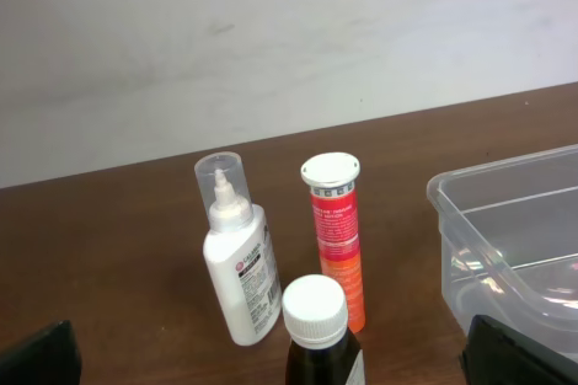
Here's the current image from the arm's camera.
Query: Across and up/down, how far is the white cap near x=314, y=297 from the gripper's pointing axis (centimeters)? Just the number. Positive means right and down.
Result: (1.8, 4.9)
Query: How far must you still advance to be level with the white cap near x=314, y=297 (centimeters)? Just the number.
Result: 7.4
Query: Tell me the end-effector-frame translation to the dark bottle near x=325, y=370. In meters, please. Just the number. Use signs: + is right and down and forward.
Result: (0.024, 0.080, 0.059)
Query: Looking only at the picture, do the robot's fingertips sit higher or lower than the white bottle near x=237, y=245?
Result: Lower
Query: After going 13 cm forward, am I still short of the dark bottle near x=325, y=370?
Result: No
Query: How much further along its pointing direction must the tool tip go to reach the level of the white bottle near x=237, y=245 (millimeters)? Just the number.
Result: 143
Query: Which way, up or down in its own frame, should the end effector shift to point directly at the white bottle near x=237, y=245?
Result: down
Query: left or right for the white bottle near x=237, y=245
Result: left
